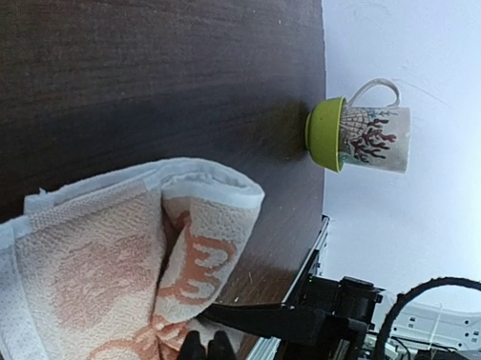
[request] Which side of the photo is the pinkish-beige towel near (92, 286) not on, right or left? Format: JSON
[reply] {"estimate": "right"}
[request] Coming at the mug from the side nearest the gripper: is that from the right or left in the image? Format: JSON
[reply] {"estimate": "left"}
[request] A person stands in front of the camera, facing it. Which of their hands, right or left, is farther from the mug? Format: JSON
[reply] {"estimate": "right"}
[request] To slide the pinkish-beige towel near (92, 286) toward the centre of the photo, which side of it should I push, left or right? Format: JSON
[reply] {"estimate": "left"}
